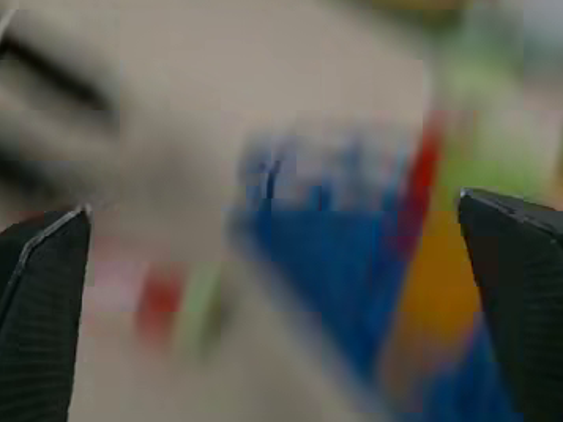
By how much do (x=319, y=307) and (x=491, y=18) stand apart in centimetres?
61.3

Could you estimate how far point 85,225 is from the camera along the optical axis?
98 millimetres

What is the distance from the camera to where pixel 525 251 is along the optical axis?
8.4 cm

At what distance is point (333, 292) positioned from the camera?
0.940ft

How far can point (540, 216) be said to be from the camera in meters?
0.086

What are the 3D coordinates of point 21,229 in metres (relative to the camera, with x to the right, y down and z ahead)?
(-0.035, 0.002, 0.081)

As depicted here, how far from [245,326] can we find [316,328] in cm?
3.4

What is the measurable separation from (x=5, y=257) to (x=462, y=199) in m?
0.072

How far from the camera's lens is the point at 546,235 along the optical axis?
0.261ft

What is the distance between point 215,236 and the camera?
1.129ft

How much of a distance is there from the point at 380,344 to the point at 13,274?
0.691 ft

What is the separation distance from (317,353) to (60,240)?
0.746ft

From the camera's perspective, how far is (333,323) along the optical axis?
28.7 cm

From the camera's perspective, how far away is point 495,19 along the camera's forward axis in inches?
30.66

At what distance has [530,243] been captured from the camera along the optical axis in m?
0.083

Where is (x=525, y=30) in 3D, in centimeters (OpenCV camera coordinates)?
(28.5, -21.3, 75.3)

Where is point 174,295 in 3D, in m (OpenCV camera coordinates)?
(-0.053, 0.041, 0.302)
